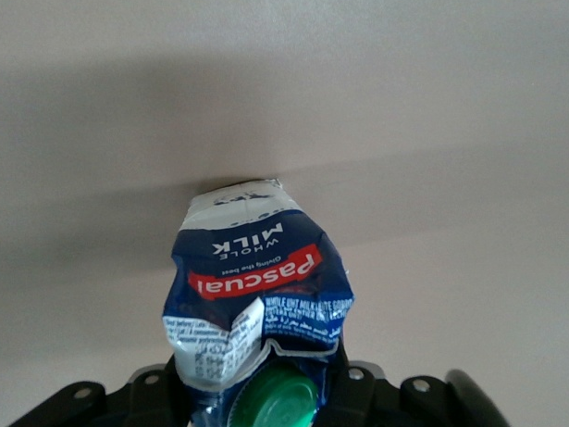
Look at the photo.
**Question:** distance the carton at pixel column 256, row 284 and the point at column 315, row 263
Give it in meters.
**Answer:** 0.027 metres.

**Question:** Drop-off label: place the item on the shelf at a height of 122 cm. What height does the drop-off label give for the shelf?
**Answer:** The label gives a shelf height of 122 cm.

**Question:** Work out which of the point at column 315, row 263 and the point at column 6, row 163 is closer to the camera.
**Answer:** The point at column 315, row 263.

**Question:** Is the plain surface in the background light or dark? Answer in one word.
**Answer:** Light

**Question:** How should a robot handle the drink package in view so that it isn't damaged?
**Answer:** Grip it gently around the sides, as squeezing too hard could crush it.

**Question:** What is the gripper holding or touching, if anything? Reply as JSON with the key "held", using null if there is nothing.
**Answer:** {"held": "Pascual whole milk carton"}

